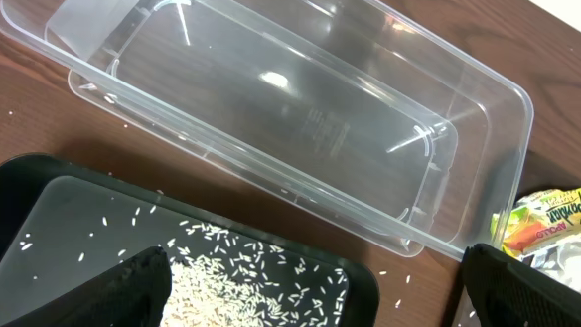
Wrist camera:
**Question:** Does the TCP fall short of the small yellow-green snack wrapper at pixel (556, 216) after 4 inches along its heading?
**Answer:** Yes

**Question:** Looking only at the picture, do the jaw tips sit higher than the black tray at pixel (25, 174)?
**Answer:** No.

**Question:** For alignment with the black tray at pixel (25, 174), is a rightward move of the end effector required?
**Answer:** No

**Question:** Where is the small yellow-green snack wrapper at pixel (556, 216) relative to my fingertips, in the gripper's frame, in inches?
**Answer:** Shift 10 inches to the right, 5 inches down and 7 inches forward.

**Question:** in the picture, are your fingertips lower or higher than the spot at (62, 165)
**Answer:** In the picture, the fingertips appear lower than the spot at (62, 165).

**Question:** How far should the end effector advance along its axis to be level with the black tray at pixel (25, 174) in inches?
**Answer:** About 5 inches.

